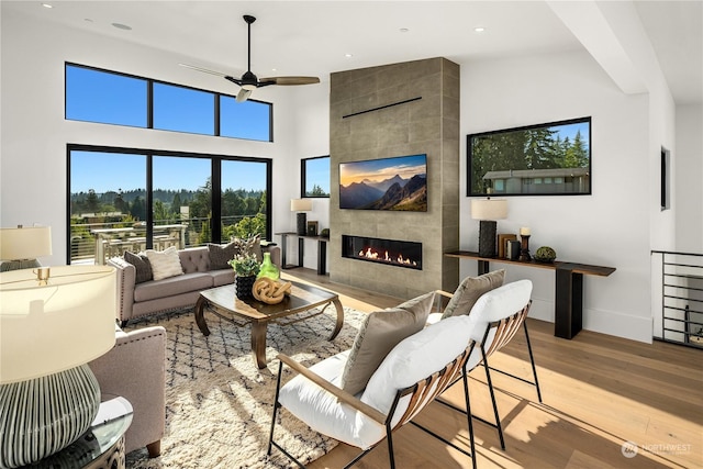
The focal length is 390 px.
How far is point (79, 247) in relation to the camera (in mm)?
5418

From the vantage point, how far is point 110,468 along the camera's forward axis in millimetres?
1427

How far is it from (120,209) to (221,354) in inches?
140

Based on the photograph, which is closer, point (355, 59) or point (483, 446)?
point (483, 446)

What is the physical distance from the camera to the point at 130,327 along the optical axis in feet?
13.9

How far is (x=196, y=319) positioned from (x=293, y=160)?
14.9 feet

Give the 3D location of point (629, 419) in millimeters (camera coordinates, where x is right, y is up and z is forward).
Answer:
(1806, -1197, 2516)

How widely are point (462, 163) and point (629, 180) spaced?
189cm

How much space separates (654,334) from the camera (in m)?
4.01

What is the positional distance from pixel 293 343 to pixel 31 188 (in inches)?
156

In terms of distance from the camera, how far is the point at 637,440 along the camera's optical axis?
2.30m

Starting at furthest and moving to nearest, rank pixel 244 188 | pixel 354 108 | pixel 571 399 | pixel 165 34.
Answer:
pixel 244 188
pixel 354 108
pixel 165 34
pixel 571 399

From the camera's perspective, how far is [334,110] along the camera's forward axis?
6.34 m

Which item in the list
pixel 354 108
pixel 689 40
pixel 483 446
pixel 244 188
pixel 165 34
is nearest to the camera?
pixel 483 446

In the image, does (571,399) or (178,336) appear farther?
(178,336)

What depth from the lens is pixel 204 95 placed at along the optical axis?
659 centimetres

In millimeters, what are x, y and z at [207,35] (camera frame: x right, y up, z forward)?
(-1737, 2391, 4664)

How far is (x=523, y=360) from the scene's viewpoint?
11.1 ft

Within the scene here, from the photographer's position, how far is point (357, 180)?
6.00 metres

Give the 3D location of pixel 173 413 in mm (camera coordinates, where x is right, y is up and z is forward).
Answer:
(-1165, -1169, 2531)

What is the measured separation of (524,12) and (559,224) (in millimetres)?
2214

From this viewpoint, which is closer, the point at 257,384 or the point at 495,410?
the point at 495,410

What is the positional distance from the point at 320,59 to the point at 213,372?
4.20 meters
